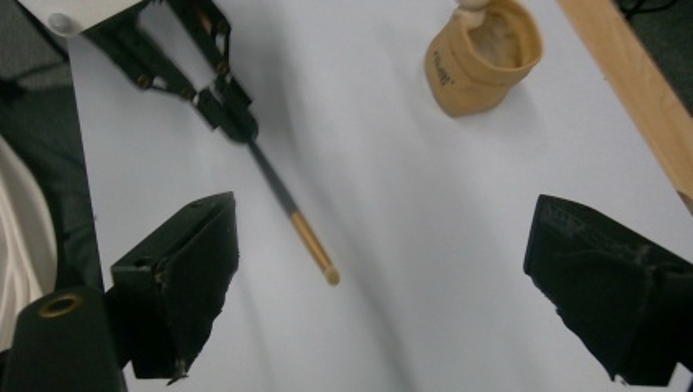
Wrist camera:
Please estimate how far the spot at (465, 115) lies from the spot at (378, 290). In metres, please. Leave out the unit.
0.183
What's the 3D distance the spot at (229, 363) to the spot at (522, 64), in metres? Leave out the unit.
0.327
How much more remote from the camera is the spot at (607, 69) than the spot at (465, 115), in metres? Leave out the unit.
0.066
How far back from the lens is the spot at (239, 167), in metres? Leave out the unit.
0.299
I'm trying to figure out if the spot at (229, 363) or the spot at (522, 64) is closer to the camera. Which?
spot at (229, 363)
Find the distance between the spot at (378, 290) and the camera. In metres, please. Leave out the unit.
0.281
